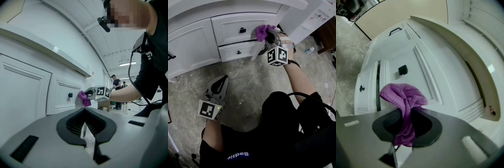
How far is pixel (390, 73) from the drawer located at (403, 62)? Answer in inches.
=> 2.5 inches
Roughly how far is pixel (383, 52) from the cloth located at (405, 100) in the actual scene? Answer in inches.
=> 12.2 inches
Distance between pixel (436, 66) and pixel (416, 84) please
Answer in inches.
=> 2.9 inches
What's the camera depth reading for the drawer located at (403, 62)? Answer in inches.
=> 6.7 inches
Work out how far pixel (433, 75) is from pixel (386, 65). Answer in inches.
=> 7.2 inches
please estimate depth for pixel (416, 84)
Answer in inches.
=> 5.6 inches
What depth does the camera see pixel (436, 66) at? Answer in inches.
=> 5.5 inches
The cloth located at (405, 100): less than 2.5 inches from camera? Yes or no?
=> no
